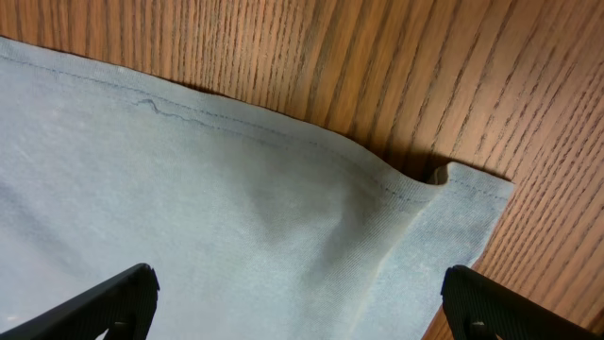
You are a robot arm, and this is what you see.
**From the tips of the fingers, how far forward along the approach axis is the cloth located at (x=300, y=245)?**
About 6.7 cm

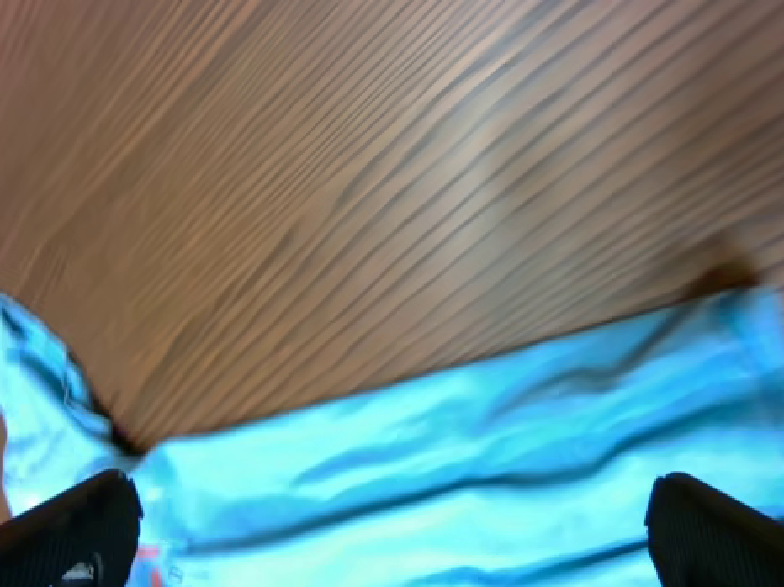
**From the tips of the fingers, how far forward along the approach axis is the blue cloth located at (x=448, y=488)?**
About 16.8 cm

